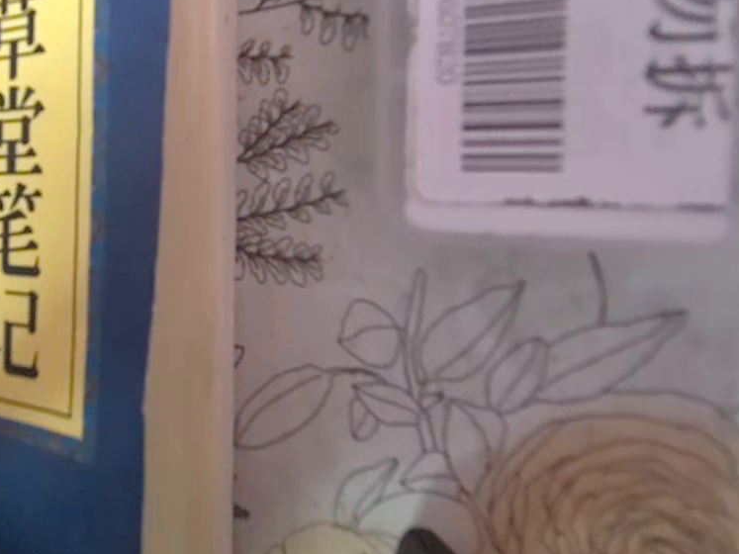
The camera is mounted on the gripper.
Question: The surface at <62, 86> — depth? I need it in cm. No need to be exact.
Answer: roughly 8 centimeters

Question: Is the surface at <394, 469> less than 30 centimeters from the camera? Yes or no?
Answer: yes

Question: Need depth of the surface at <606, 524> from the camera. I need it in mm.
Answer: roughly 106 millimeters

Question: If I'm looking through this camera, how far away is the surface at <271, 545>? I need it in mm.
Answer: roughly 115 millimeters

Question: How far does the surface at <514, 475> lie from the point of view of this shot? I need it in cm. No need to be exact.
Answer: roughly 11 centimeters

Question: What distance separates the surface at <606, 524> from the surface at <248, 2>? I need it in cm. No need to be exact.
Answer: roughly 8 centimeters

